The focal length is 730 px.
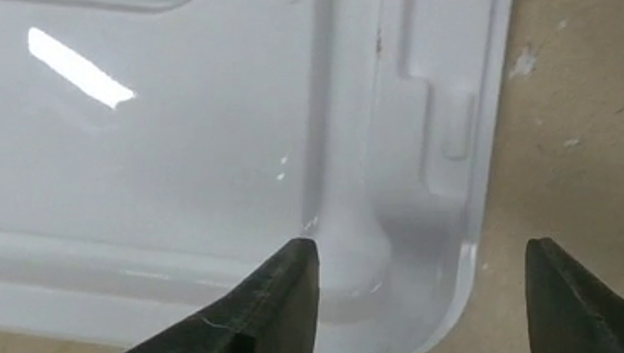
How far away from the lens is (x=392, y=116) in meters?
0.165

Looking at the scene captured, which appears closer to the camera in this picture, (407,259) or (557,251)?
(557,251)

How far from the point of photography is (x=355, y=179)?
6.83 inches

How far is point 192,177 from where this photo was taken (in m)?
0.180

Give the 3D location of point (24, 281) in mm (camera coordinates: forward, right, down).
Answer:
(198, -72, 27)

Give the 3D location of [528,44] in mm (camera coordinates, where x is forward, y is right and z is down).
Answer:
(166, 51, -31)

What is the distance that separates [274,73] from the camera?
16.7 centimetres

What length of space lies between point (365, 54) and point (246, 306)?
7.3 centimetres

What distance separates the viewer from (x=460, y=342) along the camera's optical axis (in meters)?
0.195

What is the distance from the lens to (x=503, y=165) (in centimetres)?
17.7

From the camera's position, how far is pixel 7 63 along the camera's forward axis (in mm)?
179

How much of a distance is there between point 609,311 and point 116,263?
0.431 feet

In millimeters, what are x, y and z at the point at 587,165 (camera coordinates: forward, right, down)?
(173, 68, -3)

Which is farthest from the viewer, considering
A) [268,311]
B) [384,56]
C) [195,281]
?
[195,281]

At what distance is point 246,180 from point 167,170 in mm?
19

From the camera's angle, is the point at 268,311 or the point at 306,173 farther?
the point at 306,173

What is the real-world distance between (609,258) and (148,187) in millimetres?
116

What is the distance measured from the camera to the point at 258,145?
174 millimetres

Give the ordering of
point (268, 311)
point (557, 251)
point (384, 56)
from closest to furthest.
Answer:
point (268, 311)
point (557, 251)
point (384, 56)

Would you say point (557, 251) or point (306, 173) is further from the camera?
point (306, 173)

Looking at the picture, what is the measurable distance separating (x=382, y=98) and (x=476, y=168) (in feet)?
0.093

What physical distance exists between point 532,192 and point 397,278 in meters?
0.040

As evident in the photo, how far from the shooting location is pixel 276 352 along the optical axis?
0.106 meters
